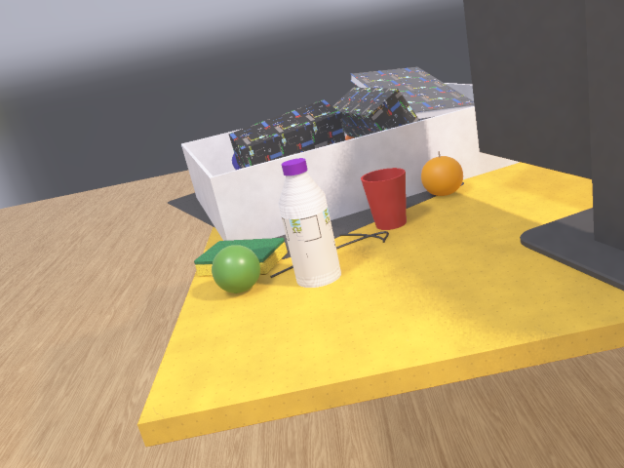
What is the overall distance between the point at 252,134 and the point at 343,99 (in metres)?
0.202

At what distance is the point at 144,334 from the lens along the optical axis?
8.136ft

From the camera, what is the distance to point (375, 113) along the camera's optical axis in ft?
3.166

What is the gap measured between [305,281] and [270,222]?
0.215 meters

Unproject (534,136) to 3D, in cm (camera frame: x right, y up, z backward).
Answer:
(29.3, 12.8, -74.9)

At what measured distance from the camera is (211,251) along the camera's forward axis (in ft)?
2.797

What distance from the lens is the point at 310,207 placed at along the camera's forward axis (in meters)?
0.688

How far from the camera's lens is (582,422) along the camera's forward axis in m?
1.465

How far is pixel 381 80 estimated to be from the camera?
1.227 m

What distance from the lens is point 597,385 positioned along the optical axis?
158.2 cm

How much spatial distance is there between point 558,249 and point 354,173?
37.3 centimetres

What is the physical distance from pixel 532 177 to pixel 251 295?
0.514 m

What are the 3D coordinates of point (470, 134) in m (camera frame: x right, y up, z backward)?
(0.273, 0.173, -0.986)

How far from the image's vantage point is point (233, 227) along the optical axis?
2.953 feet

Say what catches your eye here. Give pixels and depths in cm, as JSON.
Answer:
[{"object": "bottle", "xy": [307, 227], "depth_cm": 69.5}, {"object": "box", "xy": [288, 135], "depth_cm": 104.6}, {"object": "ball", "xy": [236, 269], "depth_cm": 72.0}]
